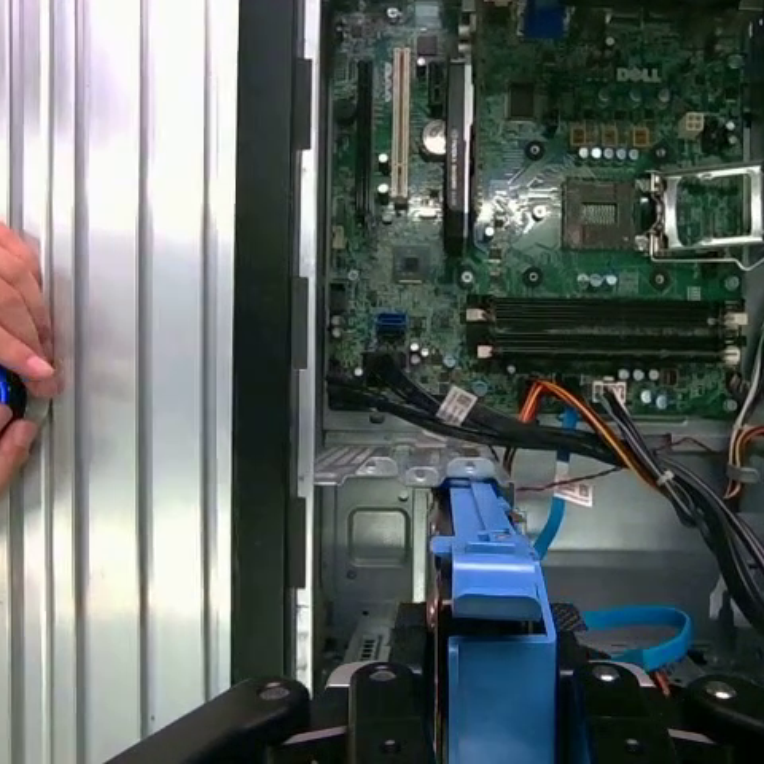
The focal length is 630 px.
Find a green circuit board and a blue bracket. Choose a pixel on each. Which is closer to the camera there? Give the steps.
Green circuit board: at (602, 94), depth ~ 36.5 cm
Blue bracket: at (503, 672), depth ~ 12.2 cm
Depths: 12.2 < 36.5
Closer: blue bracket
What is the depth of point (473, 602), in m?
0.12
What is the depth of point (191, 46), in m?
0.39
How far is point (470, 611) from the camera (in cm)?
12.4
